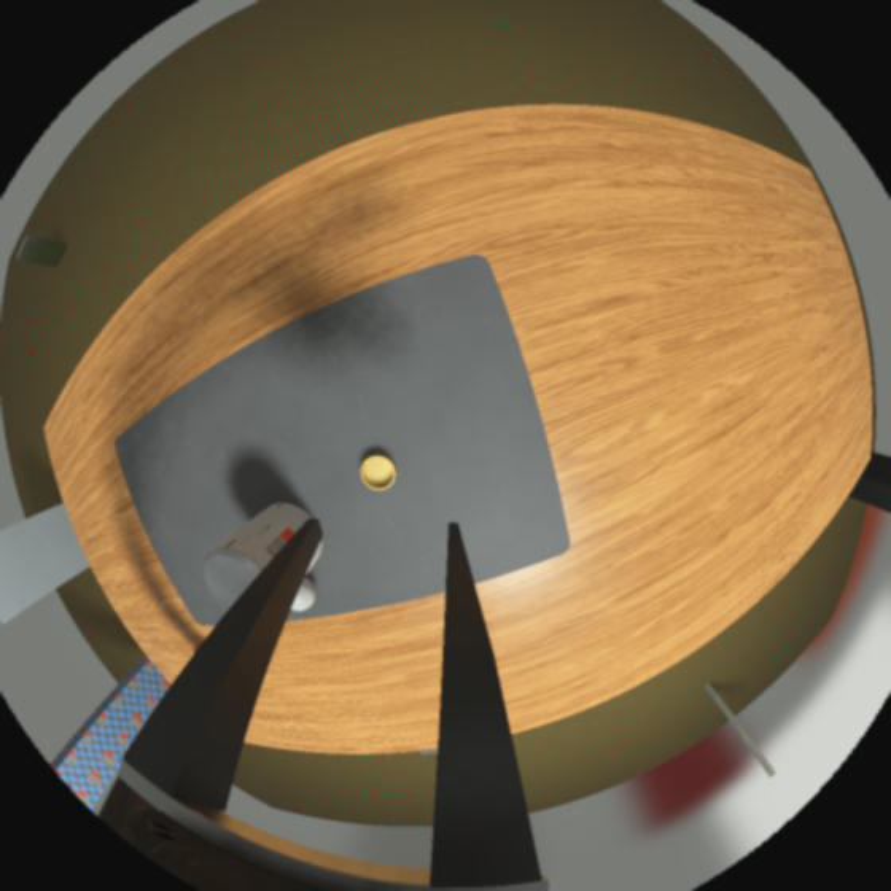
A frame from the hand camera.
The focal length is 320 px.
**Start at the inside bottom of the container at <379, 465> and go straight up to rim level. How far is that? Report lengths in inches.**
0.4 inches

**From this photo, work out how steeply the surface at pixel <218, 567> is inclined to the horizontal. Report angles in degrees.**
0°

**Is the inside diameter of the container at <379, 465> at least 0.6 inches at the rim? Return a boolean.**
True

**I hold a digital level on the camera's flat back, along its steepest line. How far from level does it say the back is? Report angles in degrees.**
10°

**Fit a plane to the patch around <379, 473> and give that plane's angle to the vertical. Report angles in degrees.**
89°

